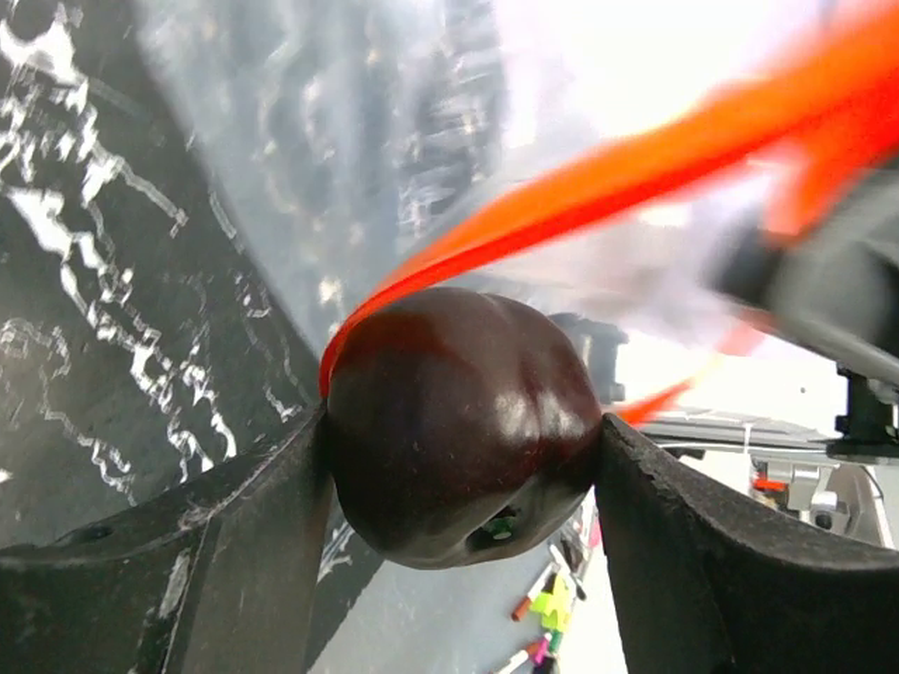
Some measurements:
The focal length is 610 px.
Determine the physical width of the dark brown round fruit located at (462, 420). 0.057 metres
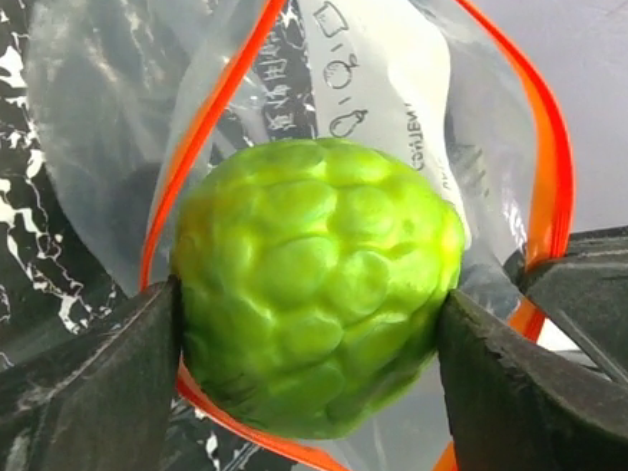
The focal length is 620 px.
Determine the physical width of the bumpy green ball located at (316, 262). 0.061 metres
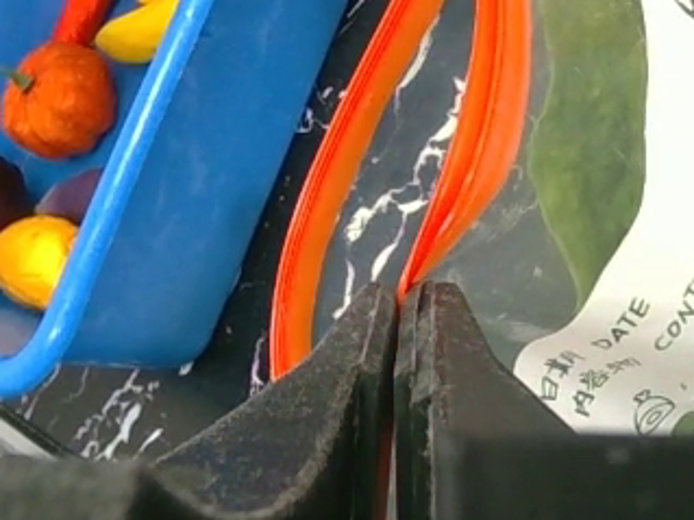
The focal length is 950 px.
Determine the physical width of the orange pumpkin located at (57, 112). 0.072 metres
